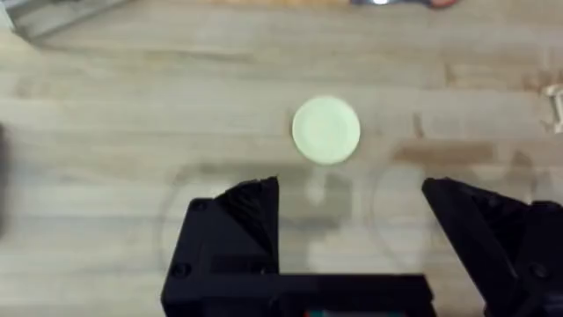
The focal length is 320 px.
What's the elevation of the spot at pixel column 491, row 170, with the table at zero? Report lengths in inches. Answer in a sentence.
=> It's 0 inches up.
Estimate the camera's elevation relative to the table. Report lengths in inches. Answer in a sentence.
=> The camera is at 21 inches.
